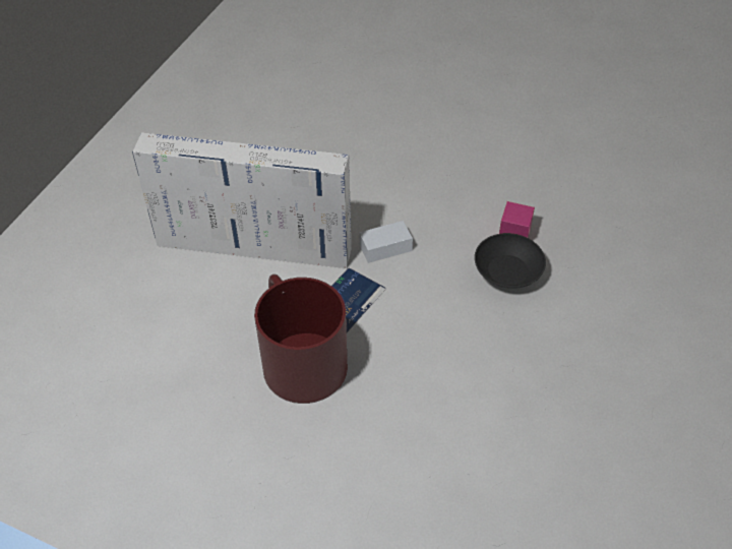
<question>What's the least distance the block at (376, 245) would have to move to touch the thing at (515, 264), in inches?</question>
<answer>2.9</answer>
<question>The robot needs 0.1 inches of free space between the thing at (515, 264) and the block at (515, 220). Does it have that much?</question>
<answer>Yes.</answer>
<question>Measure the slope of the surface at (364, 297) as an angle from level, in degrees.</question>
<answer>0</answer>
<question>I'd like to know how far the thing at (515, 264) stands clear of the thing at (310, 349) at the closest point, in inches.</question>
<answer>7.1</answer>
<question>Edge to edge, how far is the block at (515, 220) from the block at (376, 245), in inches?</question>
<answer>4.1</answer>
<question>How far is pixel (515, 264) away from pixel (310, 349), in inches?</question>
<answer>12.1</answer>
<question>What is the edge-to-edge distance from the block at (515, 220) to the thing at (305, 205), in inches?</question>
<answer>6.9</answer>
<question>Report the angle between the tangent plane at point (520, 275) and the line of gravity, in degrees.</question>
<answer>89</answer>
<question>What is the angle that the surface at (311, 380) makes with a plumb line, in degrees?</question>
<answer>0</answer>
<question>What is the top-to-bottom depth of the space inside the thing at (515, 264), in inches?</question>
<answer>0.7</answer>
